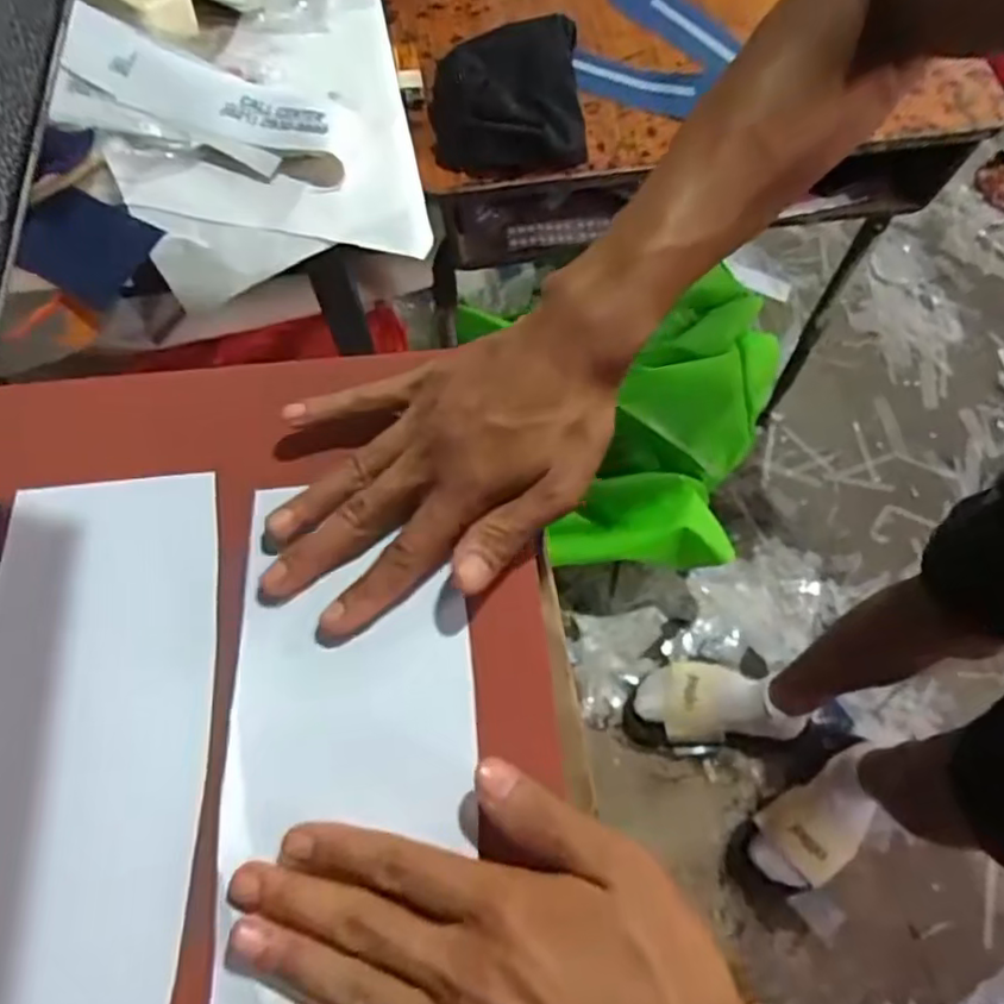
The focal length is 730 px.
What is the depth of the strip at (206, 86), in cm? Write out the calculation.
Opposite edges: (64, 39), (336, 150)
True span ≈ 25.0 cm
Apparent span = √((336 - 64)² + (150 - 39)²) = 294 px
Distance = focal length · true span / apparent span = 730 · 25.0 / 294 = 62.1 cm
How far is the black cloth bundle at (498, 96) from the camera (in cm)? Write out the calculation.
Opposite edges: (512, 22), (511, 178)
True span ≈ 14.6 cm
Apparent span = √((512 - 511)² + (178 - 22)²) = 156 px
Distance = focal length · true span / apparent span = 730 · 14.6 / 156 = 68.3 cm
